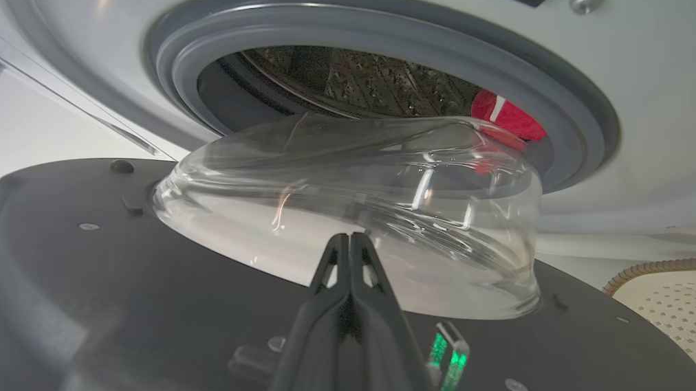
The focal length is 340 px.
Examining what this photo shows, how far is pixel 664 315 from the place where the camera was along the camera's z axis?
370mm

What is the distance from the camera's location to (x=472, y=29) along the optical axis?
0.429 feet

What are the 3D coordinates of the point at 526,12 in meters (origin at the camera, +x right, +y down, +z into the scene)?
(0.062, -0.063, 0.115)

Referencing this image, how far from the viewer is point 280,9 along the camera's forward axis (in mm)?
148

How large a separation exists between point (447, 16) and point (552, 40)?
0.040 meters

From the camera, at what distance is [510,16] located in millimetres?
119

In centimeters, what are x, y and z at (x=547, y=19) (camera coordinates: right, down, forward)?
(6.9, -6.1, 11.5)

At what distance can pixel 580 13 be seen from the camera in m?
0.108

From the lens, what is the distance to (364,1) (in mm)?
132

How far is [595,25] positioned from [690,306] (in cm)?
41.3

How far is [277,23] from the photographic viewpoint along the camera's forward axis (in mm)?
155

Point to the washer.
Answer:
(655, 80)

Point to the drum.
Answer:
(346, 80)

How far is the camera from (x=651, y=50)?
0.387 ft
